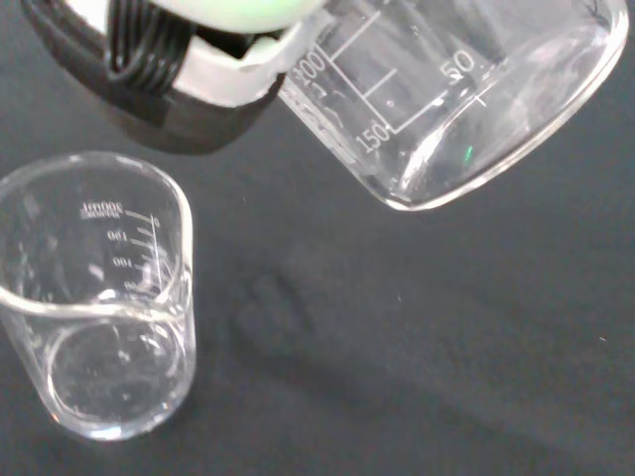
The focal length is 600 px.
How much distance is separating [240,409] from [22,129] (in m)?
0.220

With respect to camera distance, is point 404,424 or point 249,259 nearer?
point 404,424

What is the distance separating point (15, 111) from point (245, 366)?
221mm

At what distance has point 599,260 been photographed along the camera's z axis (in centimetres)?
35.3

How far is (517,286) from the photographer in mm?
333

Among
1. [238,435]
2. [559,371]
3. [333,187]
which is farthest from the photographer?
[333,187]

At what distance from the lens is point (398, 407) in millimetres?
279

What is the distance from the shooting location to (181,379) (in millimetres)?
273

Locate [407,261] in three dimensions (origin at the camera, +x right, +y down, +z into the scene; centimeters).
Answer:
(4.8, 1.2, 33.5)

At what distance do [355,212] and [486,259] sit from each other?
0.079 m

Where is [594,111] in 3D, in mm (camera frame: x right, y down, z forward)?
(201, -94, 448)

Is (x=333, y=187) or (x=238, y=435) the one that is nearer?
(x=238, y=435)

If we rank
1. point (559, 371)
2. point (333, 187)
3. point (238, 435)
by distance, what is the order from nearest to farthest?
point (238, 435) → point (559, 371) → point (333, 187)

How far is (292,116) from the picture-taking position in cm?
40.2

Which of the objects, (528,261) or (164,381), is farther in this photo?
(528,261)

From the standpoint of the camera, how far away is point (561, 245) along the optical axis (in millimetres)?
357

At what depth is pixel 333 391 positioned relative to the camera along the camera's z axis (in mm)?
280

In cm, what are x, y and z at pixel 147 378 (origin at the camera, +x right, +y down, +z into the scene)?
(-7.7, 6.2, 27.1)

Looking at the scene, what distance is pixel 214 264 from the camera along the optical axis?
1.040ft

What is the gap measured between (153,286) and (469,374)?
0.164 meters

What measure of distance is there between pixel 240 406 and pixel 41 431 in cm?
8.2

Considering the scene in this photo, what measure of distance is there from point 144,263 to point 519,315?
19.7 centimetres

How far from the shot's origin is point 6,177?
1.108ft
